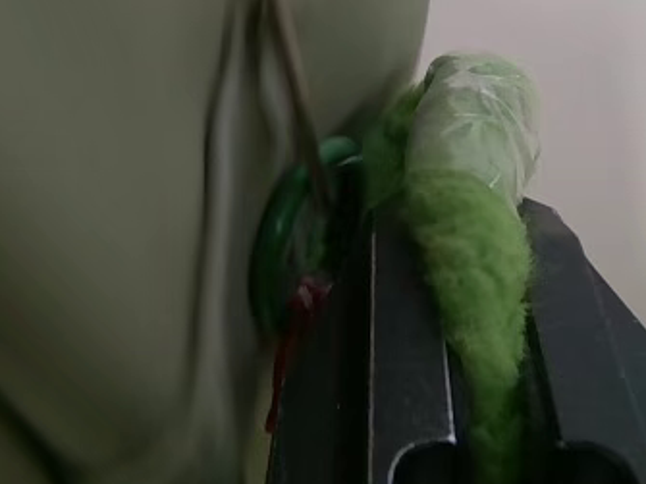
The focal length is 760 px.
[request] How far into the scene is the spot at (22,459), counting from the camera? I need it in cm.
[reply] 6.6 cm
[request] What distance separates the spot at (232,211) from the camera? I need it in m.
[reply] 0.080 m
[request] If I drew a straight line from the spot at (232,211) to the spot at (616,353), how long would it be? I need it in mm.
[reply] 40 mm
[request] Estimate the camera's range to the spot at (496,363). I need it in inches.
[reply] 2.5 in
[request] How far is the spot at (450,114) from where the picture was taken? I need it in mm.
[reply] 80 mm
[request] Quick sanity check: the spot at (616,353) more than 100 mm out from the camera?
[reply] No
